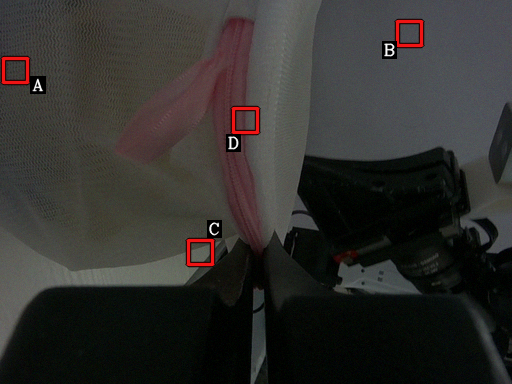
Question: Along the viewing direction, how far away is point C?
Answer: 37.7 cm

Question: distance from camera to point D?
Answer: 10.4 cm

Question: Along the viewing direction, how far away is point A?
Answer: 13.3 cm

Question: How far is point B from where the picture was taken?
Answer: 57.2 cm

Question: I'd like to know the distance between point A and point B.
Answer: 62.9 cm

